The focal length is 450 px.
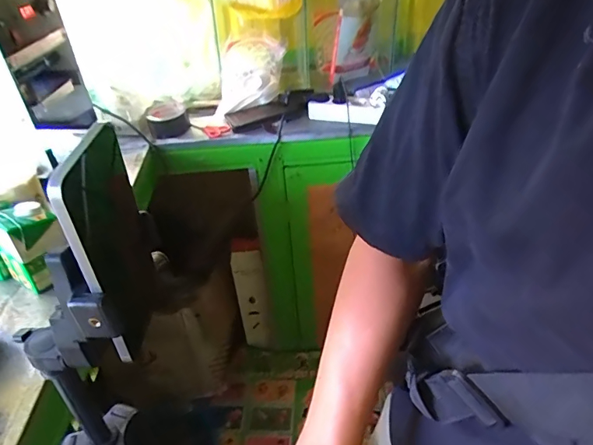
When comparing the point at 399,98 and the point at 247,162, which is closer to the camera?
the point at 399,98

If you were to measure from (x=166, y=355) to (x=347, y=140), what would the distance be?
76.2 cm

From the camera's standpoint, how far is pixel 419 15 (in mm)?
1209

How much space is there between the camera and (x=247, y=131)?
100.8 cm

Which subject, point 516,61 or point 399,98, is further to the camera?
point 399,98

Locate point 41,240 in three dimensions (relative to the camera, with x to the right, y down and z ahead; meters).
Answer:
(-0.350, 0.024, 0.615)

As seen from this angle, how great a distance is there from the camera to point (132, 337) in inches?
45.14

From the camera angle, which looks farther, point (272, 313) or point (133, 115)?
point (272, 313)

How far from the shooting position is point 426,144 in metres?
0.295

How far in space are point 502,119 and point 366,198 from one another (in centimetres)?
15.8

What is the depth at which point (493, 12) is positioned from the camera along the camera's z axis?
0.226 m

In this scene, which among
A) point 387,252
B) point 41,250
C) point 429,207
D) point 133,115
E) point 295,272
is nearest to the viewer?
point 429,207

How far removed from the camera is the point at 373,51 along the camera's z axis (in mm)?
1187

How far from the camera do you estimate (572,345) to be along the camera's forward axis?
0.211 meters

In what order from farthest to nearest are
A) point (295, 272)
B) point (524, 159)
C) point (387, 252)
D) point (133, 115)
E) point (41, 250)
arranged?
point (295, 272) → point (133, 115) → point (41, 250) → point (387, 252) → point (524, 159)

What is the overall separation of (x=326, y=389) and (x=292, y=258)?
36.32 inches

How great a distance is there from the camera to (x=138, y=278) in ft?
3.777

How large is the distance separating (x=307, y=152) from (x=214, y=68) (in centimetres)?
35.6

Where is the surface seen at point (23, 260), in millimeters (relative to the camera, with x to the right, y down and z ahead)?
(-374, 52, 615)

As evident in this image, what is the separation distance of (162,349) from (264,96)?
0.725 meters

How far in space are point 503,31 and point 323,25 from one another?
40.54 inches

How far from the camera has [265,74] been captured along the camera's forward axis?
105.6 centimetres

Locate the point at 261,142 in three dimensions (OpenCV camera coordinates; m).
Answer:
(-0.078, -0.180, 1.011)
